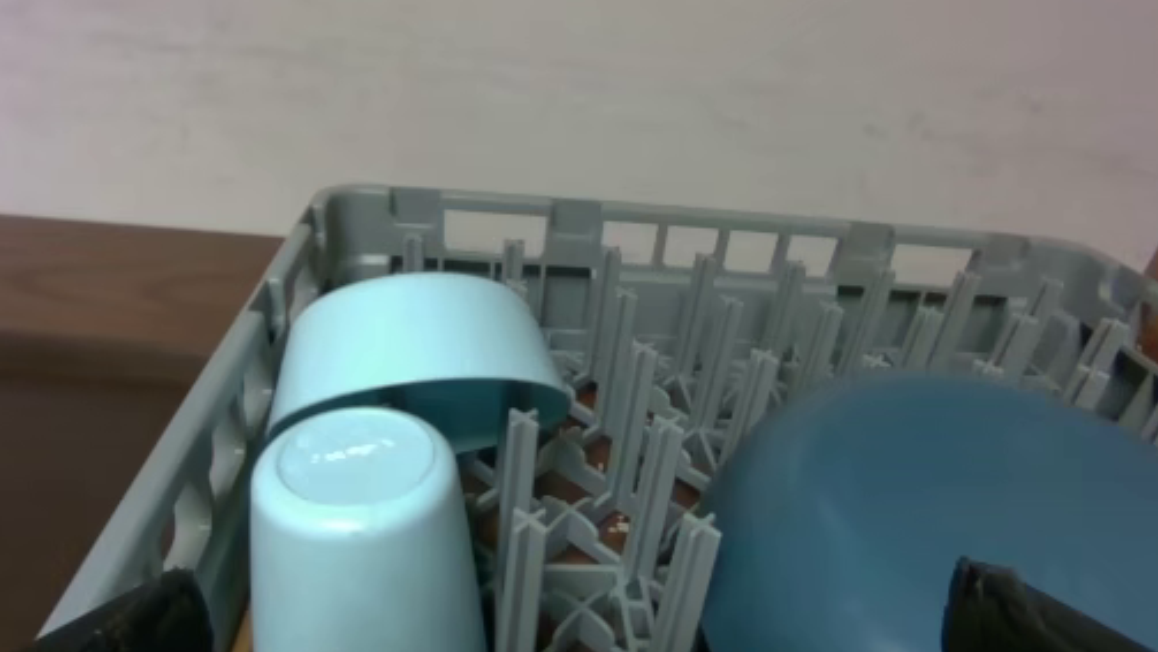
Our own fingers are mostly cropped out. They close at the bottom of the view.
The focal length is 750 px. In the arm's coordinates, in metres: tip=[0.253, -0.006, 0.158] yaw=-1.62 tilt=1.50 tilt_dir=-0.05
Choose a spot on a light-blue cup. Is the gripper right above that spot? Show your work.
Light-blue cup: at (420, 342)
Going straight down, the gripper lands: below the image
Error right in the image ≈ -0.046 m
Error up in the image ≈ 0.158 m
Image right, in the arm's axes = (cos(yaw), sin(yaw)) = (cos(-1.62), sin(-1.62)) = (-0.049, -0.999)
Image up, in the arm's axes = (-sin(yaw), cos(yaw)) = (0.999, -0.049)
Move = error right · image right + error up · image up = -0.046 · (-0.049, -0.999) + 0.158 · (0.999, -0.049) = (0.160, 0.038) m
Target = tip + move = (0.253, -0.006) + (0.160, 0.038) = (0.413, 0.032) m
Distance to move = √(0.160² + 0.038²) = 0.164 m
Lined up (within 0.02 m)? 0.164 ≥ 0.02, so no
